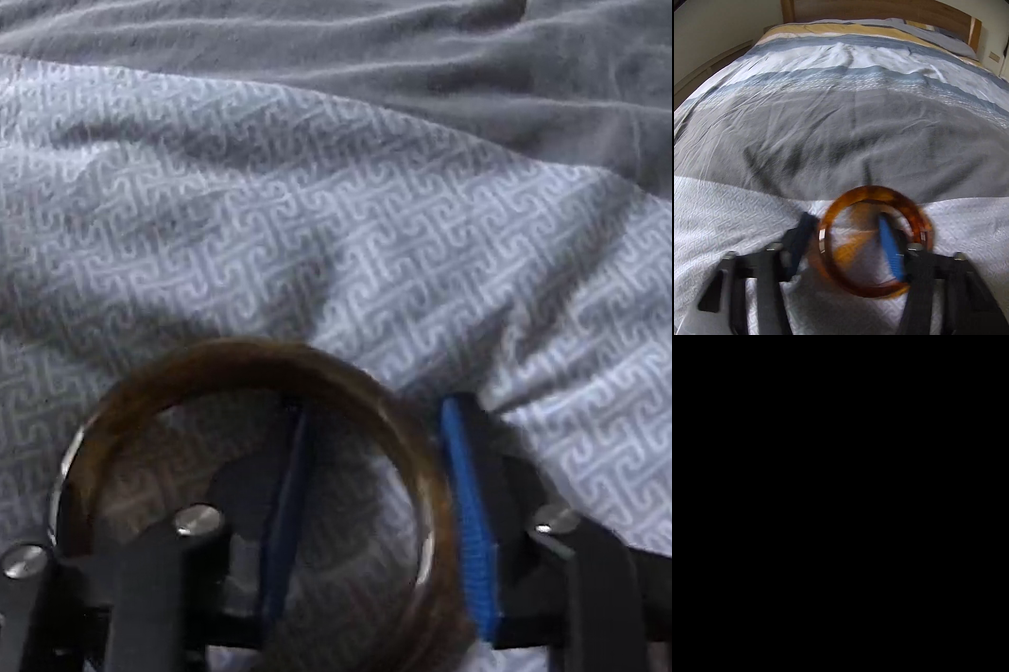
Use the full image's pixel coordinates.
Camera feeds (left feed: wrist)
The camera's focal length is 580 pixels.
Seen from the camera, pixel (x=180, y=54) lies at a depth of 15.4 centimetres.
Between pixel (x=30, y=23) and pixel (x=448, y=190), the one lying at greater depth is pixel (x=30, y=23).
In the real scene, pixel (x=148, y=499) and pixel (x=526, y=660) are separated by 6.8 centimetres, point to point.
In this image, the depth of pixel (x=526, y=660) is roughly 7.9 centimetres.
